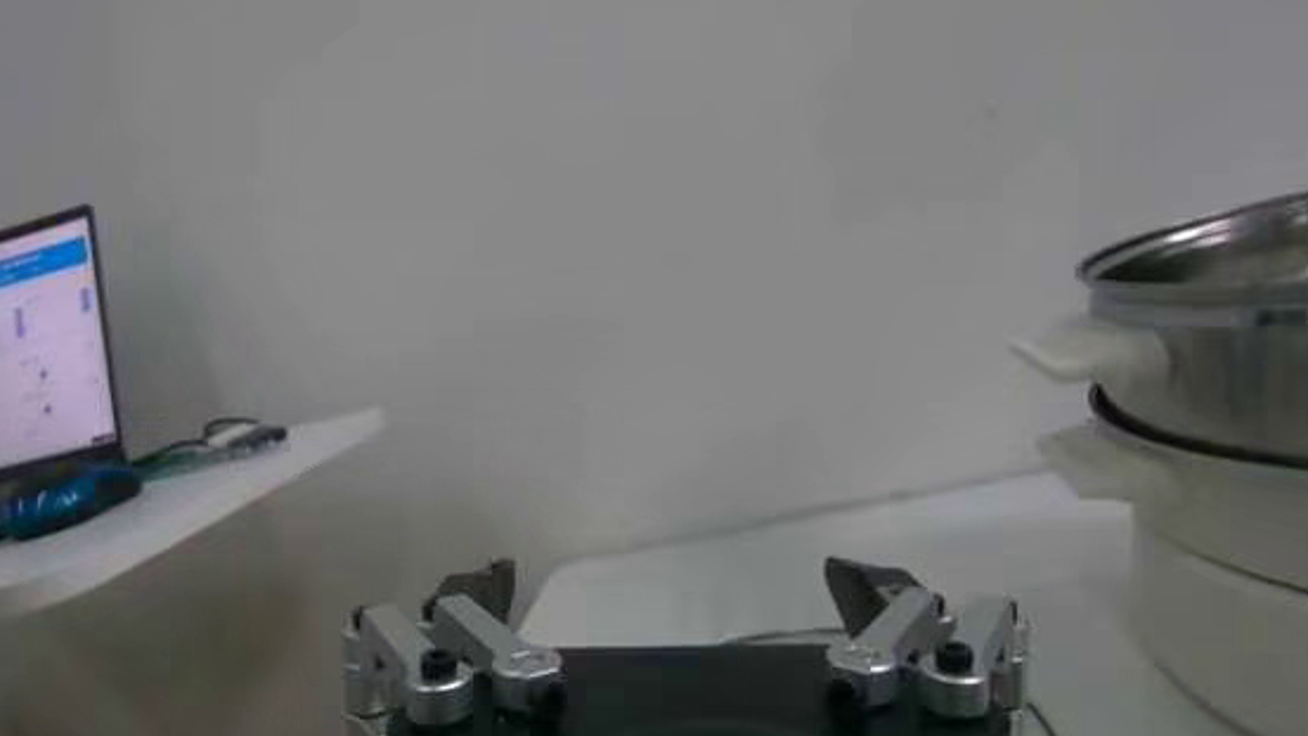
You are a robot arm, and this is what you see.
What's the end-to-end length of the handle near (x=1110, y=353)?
7.3cm
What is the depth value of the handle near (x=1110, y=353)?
34.8cm
